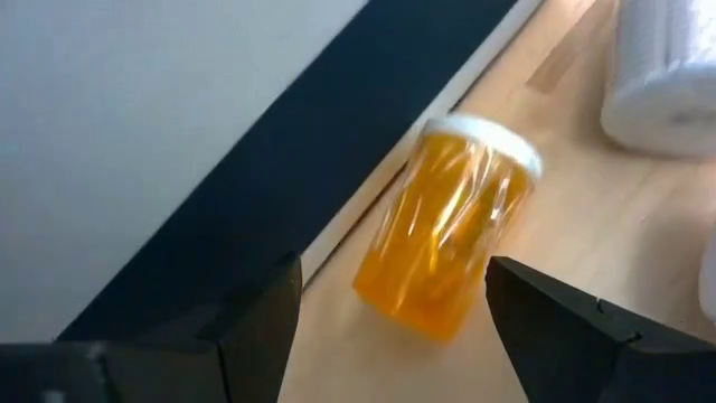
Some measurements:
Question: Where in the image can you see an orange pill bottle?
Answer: (449,228)

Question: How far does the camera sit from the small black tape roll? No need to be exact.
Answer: no small black tape roll in this image

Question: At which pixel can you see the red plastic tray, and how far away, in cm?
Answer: red plastic tray not found

